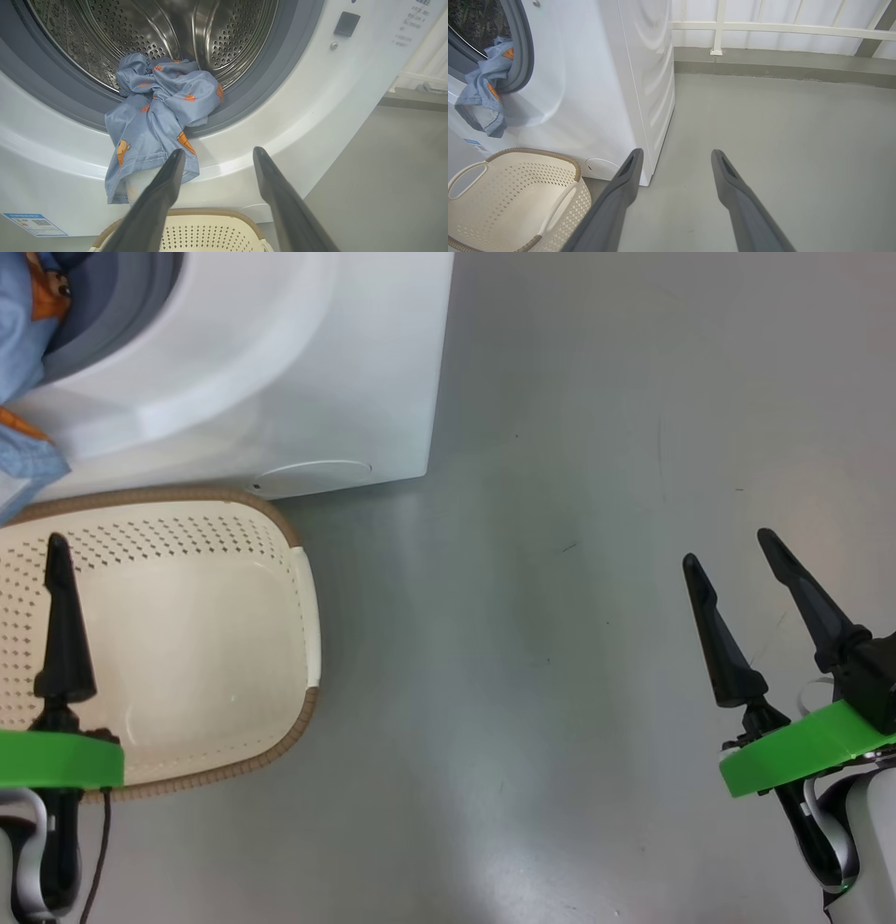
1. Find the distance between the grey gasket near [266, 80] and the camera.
Looks like 0.182 meters.
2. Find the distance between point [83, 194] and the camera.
Looks like 0.230 meters.
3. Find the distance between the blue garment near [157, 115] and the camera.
Looks like 0.175 meters.
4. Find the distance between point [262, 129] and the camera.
Looks like 0.221 meters.
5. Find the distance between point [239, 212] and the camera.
Looks like 0.297 meters.
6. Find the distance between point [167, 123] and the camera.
Looks like 0.174 meters.
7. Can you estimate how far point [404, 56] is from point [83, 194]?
My estimate is 0.422 meters.
